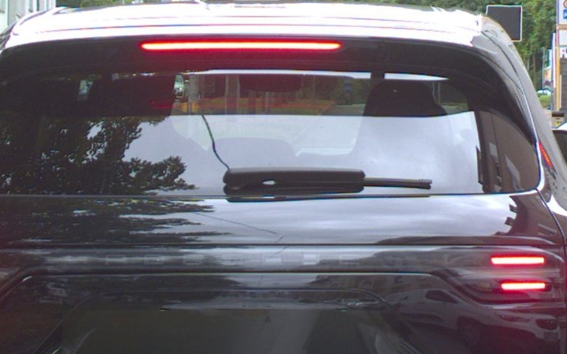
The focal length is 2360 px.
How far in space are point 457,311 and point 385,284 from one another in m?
0.18

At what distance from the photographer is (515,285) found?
495 cm

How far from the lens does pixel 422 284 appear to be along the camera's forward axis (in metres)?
4.85

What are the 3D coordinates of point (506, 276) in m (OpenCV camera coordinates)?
(0.47, 0.21, 4.96)

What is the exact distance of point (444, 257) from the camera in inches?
194

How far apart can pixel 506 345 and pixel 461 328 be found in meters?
0.12

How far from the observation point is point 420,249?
4896 mm

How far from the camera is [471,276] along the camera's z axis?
4.93 m

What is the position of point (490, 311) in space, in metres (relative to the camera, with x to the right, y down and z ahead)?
(0.43, 0.28, 4.89)

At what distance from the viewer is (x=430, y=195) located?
4.97 m

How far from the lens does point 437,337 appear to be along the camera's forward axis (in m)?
5.16

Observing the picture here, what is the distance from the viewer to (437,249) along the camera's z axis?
4.89 metres

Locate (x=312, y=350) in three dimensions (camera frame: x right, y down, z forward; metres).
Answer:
(0.06, 0.35, 4.80)

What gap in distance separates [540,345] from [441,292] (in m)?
0.29

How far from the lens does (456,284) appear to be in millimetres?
4875
